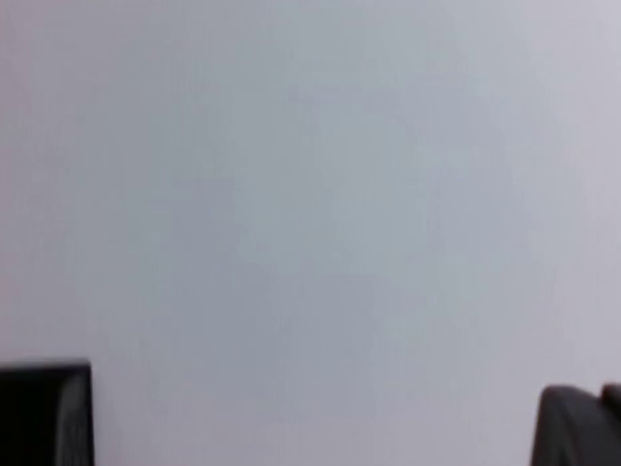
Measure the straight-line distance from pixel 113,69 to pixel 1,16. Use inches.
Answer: Roughly 1.9 in
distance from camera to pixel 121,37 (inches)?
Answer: Roughly 12.4 in
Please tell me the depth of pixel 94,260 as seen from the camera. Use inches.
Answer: Roughly 12.1 in
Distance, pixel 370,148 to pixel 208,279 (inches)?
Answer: Roughly 3.3 in
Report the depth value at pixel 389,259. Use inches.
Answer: Roughly 12.8 in
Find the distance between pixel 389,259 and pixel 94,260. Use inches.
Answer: Roughly 4.6 in
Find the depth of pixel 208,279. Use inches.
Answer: Roughly 12.3 in
